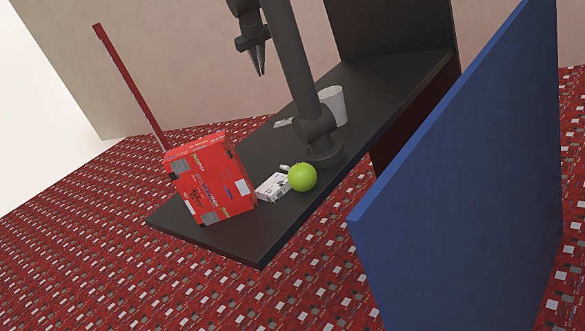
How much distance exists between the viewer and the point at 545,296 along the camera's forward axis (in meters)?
1.541

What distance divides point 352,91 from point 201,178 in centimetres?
75.5

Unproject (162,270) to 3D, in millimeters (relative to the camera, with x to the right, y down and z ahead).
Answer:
(-828, 670, 2552)

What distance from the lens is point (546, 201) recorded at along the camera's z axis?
143.3cm

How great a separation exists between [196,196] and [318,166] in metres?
0.337

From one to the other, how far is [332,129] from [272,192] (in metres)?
0.239

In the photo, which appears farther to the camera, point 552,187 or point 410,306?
point 552,187

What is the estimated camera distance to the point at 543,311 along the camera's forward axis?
4.903 feet

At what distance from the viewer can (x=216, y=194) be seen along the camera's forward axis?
40.86 inches

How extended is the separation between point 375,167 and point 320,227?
493mm

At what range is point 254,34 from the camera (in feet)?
3.902

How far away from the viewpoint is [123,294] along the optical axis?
8.138ft

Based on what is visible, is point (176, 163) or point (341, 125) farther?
point (341, 125)

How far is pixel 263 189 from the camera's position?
1.084 m

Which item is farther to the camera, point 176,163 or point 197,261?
point 197,261

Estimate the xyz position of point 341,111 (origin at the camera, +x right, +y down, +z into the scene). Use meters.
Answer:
(0.155, -0.173, 1.281)

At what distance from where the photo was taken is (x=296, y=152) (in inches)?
49.60
